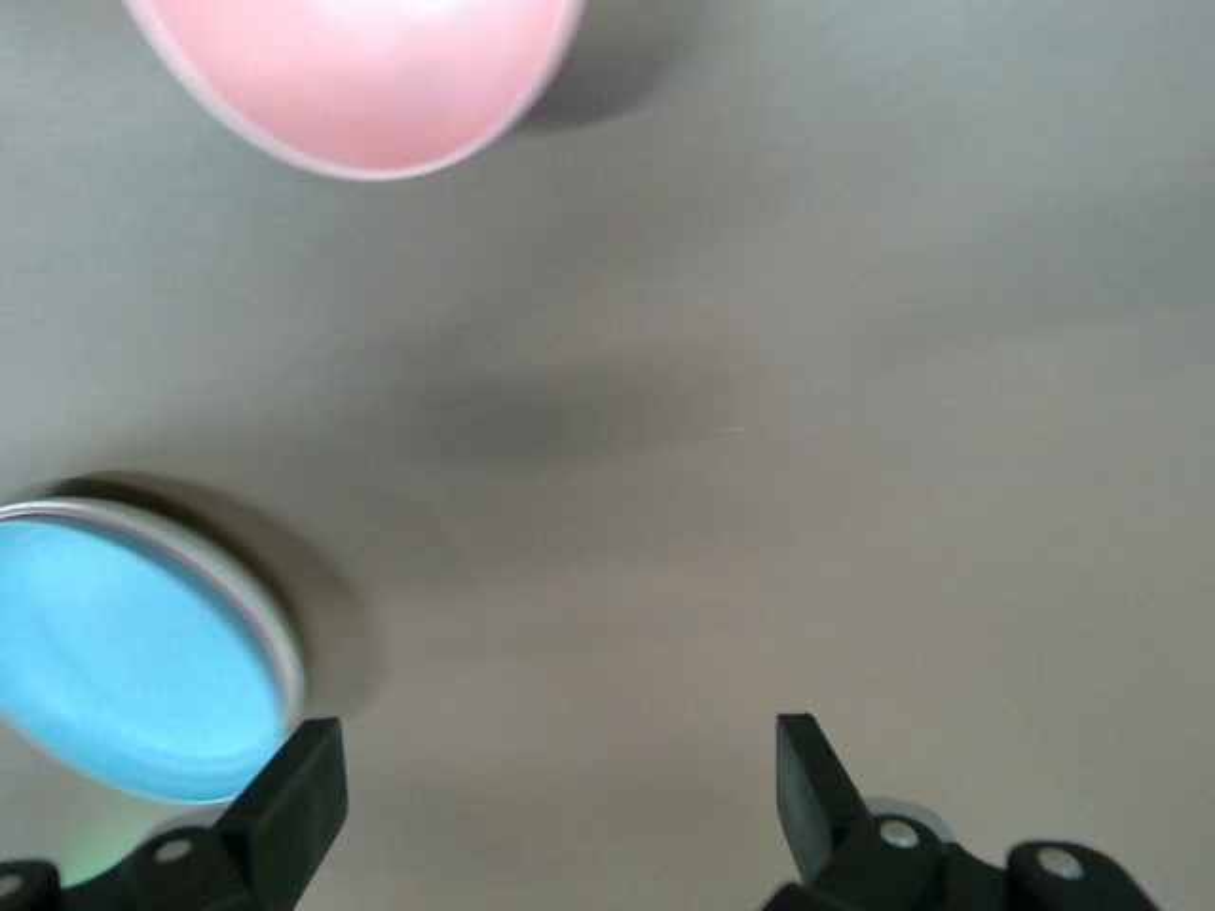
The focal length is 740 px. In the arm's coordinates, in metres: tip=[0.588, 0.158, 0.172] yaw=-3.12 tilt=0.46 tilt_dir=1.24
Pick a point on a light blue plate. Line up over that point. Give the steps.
Light blue plate: pixel (137, 669)
Spot straight below the gripper: (652, 384)
Gap right in the picture ≈ -0.295 m
Gap up in the picture ≈ -0.189 m
Picture right, in the arm's axes = (cos(yaw), sin(yaw)) = (cos(-3.12), sin(-3.12)) = (-1.000, -0.022)
Picture up, in the arm's axes = (-sin(yaw), cos(yaw)) = (0.022, -1.000)
Move = gap right × picture right + gap up × picture up = -0.295 × (-1.000, -0.022) + (-0.189) × (0.022, -1.000) = (0.291, 0.195) m
Target = tip + move = (0.588, 0.158) + (0.291, 0.195) = (0.879, 0.353) m
Distance to move = √(0.291² + 0.195²) = 0.350 m
Lined up before the move (within 0.02 m)? 0.350 ≥ 0.02, so no
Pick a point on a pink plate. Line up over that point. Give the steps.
Pink plate: pixel (365, 90)
Spot straight below the gripper: (652, 384)
Gap right in the picture ≈ -0.098 m
Gap up in the picture ≈ 0.114 m
Picture right, in the arm's axes = (cos(yaw), sin(yaw)) = (cos(-3.12), sin(-3.12)) = (-1.000, -0.022)
Picture up, in the arm's axes = (-sin(yaw), cos(yaw)) = (0.022, -1.000)
Move = gap right × picture right + gap up × picture up = -0.098 × (-1.000, -0.022) + 0.114 × (0.022, -1.000) = (0.101, -0.112) m
Target = tip + move = (0.588, 0.158) + (0.101, -0.112) = (0.689, 0.046) m
Distance to move = √(0.101² + (-0.112)²) = 0.151 m
Lined up before the move (within 0.02 m)? 0.151 ≥ 0.02, so no
